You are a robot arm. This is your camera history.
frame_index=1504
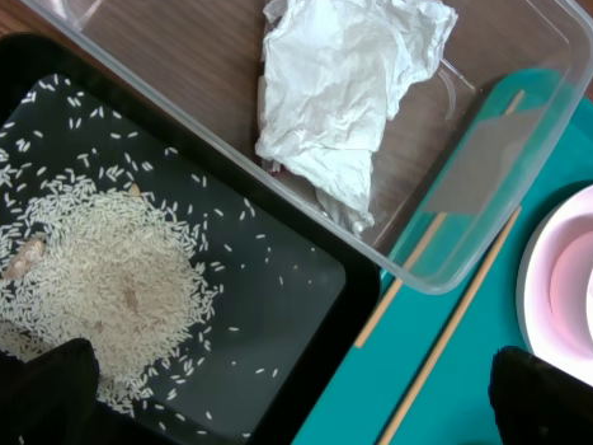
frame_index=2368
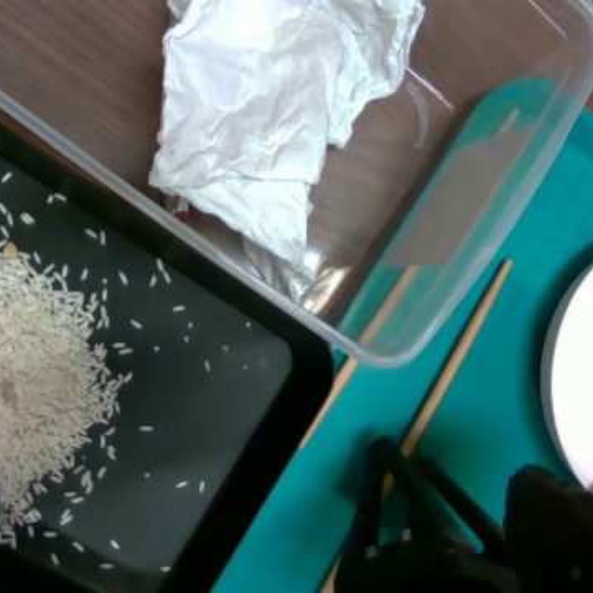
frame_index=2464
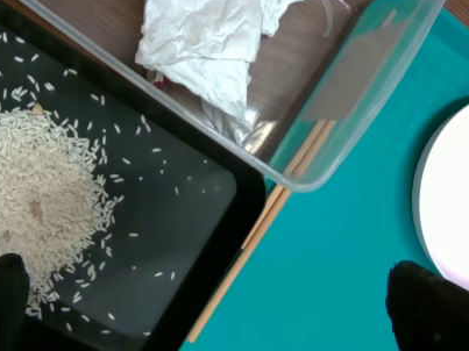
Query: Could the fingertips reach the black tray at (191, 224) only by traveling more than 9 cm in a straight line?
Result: yes
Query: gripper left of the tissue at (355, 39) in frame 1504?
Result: yes
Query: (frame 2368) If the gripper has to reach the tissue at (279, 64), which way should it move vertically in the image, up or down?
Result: up
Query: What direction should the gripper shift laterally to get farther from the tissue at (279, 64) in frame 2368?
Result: left
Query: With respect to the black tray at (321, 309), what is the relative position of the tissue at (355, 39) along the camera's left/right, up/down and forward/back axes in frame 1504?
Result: 1.8 cm right / 17.7 cm up / 4.0 cm back
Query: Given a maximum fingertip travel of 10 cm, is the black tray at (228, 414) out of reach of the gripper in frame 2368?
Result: yes
